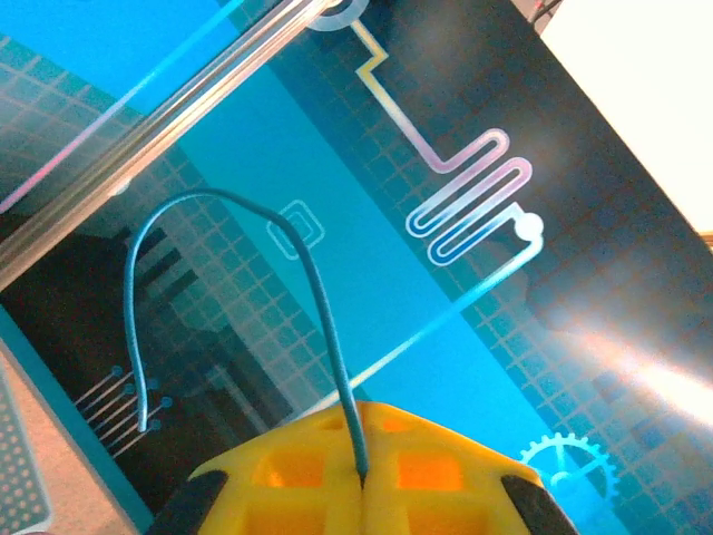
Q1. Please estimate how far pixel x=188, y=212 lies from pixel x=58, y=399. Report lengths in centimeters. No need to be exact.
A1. Around 38cm.

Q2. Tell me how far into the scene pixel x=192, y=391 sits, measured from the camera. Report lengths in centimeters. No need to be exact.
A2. Roughly 70cm from the viewpoint.

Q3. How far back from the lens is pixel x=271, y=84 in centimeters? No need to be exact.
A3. Looks like 67cm.

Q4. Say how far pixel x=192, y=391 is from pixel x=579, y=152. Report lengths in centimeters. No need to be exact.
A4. About 70cm.

